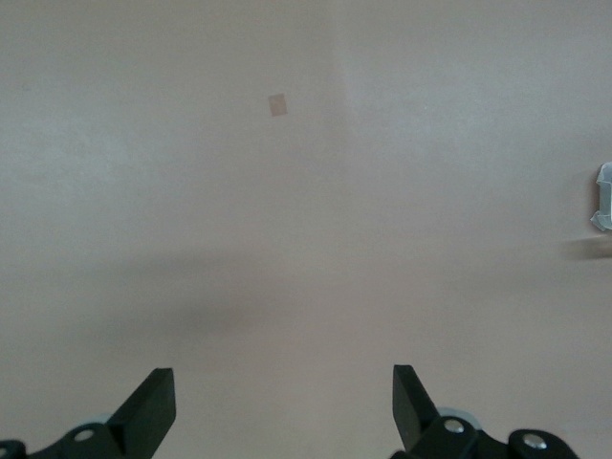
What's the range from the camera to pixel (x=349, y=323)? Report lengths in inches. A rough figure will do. approximately 23 in
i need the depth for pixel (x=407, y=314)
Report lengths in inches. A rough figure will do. approximately 23 in
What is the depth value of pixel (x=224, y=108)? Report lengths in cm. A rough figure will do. approximately 54 cm
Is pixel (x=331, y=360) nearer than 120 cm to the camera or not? yes
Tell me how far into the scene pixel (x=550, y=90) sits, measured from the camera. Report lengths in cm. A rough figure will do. approximately 54 cm
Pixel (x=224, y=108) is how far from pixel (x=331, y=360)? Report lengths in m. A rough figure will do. approximately 0.43 m
